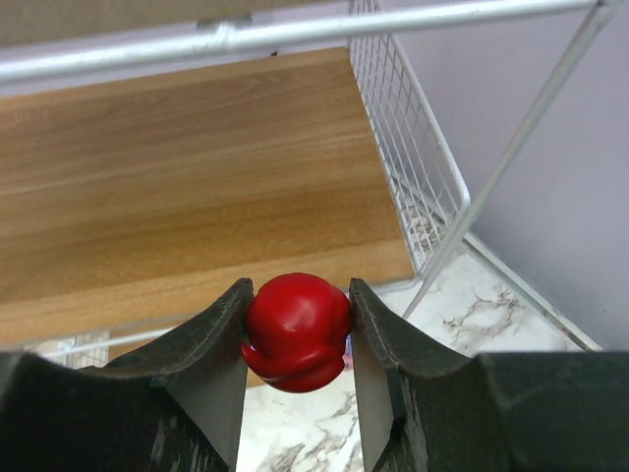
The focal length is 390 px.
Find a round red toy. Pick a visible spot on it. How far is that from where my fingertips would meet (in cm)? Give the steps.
Where the fingertips would meet: at (301, 289), depth ≈ 14.9 cm
Round red toy: at (298, 320), depth ≈ 11.0 cm
Ahead = object depth − fingertip depth = 11.0 − 14.9 = -3.9 cm
Right of the fingertips ≈ 0.1 cm
Down from the fingertips ≈ 0.4 cm
Total distance = √(ahead² + right² + down²) = √((-3.9)² + 0.1² + 0.4²) = 3.9 cm
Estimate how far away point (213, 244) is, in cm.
21.9
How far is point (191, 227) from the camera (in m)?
0.225
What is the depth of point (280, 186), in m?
0.235
